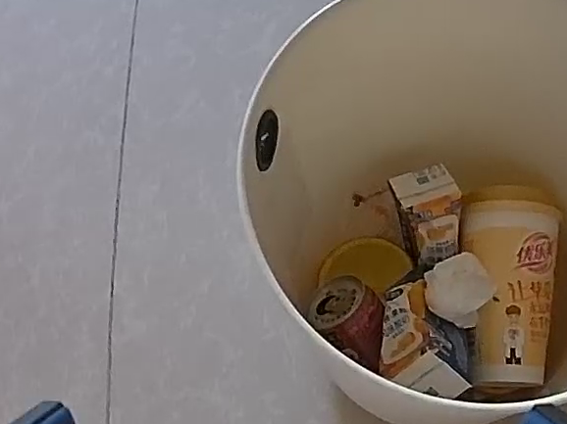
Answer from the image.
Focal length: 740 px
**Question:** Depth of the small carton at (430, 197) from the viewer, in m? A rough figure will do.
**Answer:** approximately 0.48 metres

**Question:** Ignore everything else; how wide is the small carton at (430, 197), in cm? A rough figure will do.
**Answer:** approximately 4 centimetres

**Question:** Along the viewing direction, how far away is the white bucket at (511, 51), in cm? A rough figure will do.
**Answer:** approximately 41 centimetres

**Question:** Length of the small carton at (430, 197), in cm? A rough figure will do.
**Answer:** approximately 6 centimetres

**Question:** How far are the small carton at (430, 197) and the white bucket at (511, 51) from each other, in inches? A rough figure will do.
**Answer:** approximately 5 inches

